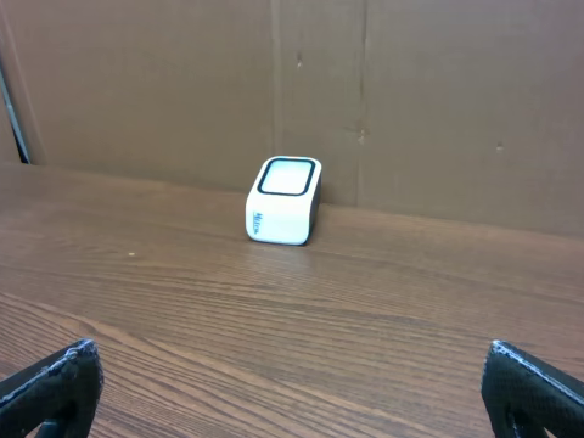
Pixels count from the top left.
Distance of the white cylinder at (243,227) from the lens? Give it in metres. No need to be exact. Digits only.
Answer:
no white cylinder visible
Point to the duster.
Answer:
can't see any duster
Estimate depth: the spot at pixel (179,360). Give it in metres. No need to be exact. Digits only.
Answer:
0.35
Compare the depth of the spot at pixel (358,372) and the brown cardboard wall at (451,97); which is closer to the camera?
Answer:
spot at pixel (358,372)
